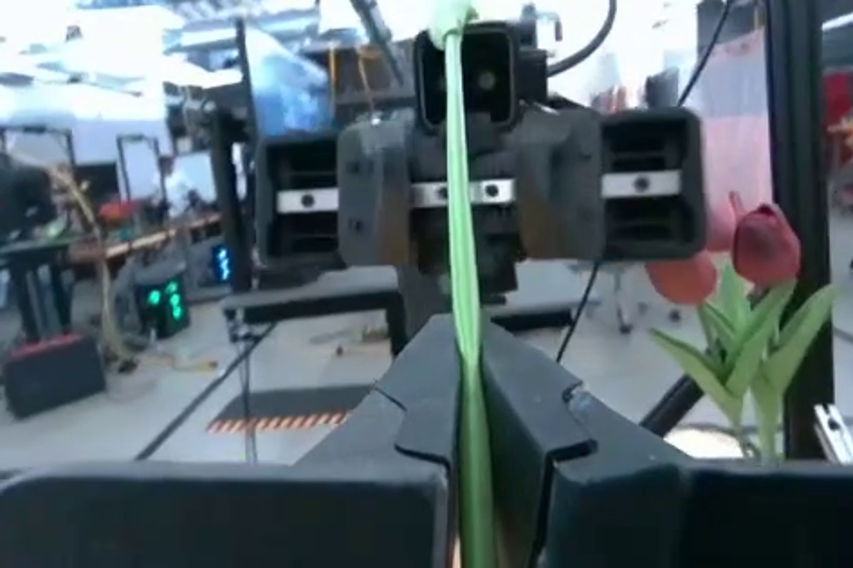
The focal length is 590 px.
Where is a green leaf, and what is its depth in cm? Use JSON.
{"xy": [794, 343], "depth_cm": 34.5}
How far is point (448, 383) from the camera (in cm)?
7.7
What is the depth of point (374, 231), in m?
0.235
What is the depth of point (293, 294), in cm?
123.9
